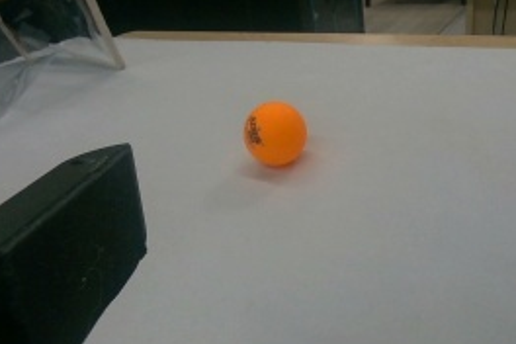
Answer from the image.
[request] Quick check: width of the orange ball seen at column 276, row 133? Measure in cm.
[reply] 3.8
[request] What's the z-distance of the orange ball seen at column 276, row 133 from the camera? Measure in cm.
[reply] 25.4
